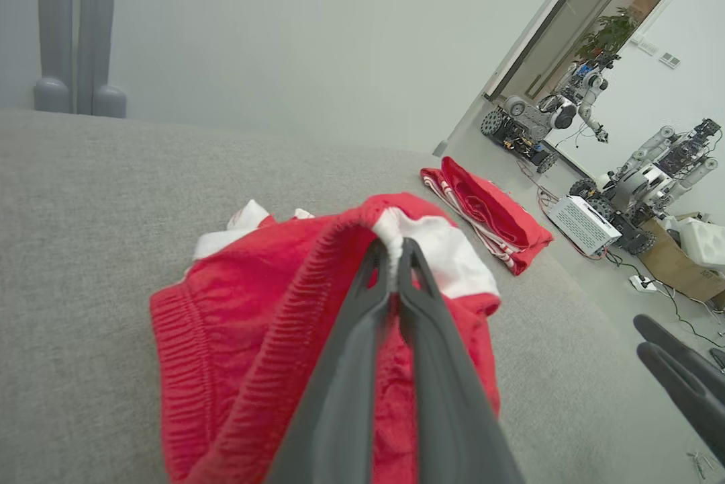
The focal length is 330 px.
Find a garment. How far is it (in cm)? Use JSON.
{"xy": [512, 236], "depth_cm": 40.3}
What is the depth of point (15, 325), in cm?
13.3
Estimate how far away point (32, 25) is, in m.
0.39
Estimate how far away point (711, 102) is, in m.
2.73
